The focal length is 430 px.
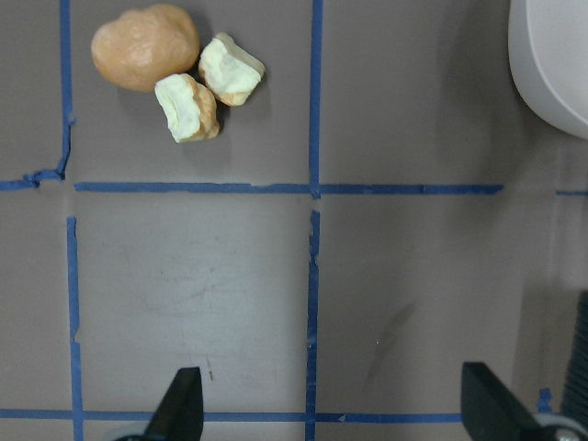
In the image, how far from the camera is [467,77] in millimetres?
399

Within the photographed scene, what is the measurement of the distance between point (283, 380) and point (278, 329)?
0.058m

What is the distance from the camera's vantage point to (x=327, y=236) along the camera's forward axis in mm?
425

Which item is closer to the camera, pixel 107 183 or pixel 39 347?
pixel 107 183

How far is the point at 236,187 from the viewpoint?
0.416 meters

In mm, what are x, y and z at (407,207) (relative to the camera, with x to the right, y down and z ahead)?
(104, -13, 420)

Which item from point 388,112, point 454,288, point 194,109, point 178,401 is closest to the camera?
point 178,401

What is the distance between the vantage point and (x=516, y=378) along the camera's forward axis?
45.4 cm

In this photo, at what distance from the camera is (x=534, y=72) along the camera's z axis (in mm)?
358

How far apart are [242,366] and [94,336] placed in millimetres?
154

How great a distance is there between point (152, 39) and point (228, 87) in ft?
0.238

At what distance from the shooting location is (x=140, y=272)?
42.9cm

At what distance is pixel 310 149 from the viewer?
1.346 ft

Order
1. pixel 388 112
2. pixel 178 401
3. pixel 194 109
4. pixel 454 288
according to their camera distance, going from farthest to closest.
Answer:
pixel 454 288 > pixel 388 112 > pixel 194 109 > pixel 178 401

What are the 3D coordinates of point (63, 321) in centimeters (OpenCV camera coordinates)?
(-24.2, 10.3, 43.7)

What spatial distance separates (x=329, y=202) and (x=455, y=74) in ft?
0.546

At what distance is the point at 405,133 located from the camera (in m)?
0.408

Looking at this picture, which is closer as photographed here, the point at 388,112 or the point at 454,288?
the point at 388,112

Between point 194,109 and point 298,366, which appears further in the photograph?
point 298,366

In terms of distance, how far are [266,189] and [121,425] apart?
0.294 meters

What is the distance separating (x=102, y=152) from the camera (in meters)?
0.410

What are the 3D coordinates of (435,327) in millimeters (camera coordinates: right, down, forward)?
(138, 110, 443)

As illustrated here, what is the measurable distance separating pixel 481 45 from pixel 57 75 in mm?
394
